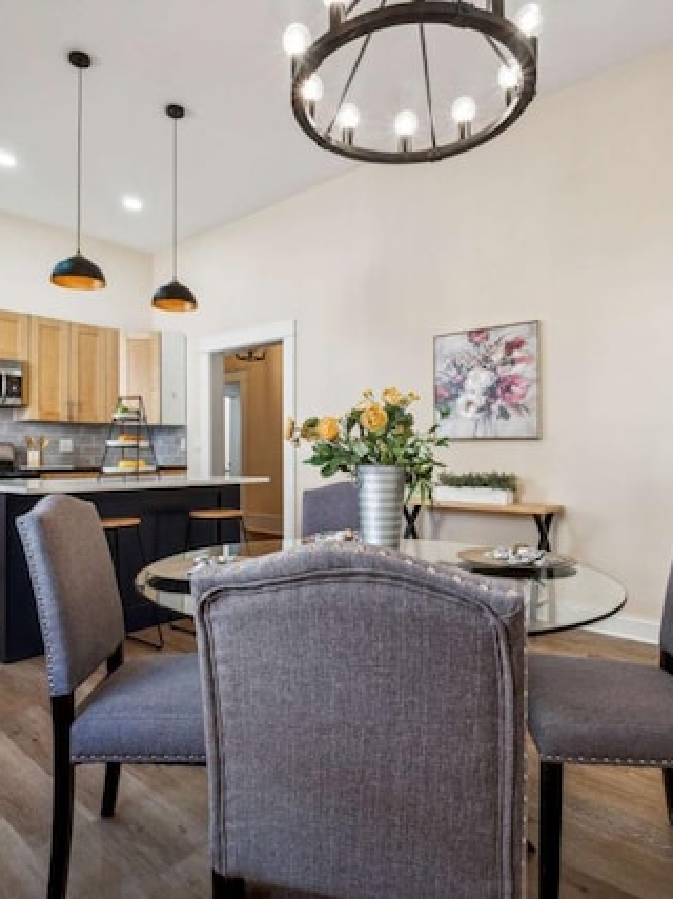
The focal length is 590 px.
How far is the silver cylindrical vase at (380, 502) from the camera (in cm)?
182.3
